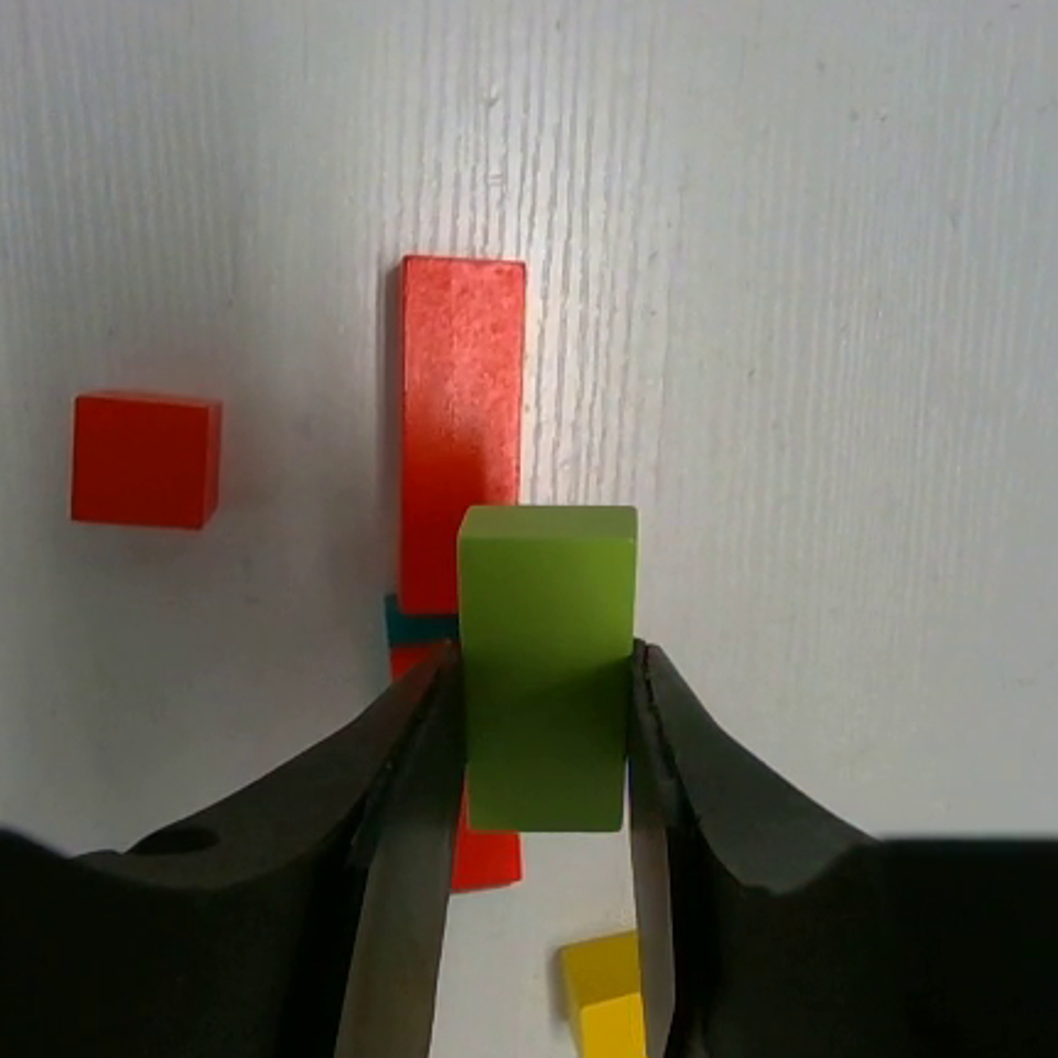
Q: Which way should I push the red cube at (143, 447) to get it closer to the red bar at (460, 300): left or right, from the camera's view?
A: right
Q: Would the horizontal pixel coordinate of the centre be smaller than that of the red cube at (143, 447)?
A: no
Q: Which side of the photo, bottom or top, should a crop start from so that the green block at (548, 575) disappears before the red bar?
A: bottom
